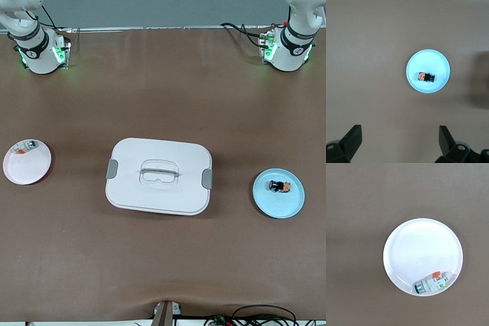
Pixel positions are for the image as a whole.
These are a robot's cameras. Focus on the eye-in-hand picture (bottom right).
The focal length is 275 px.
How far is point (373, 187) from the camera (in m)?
0.637
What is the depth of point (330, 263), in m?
0.666
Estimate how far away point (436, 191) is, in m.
0.631
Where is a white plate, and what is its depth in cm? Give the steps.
Position in the image: (418, 246)
Edge pixels: (383, 257), (463, 257)
Apparent size = 463 - 383 = 80 px
True size ~ 18.6 cm
Depth = focal length * true size / apparent size = 275 * 18.6 / 80 = 63.9 cm
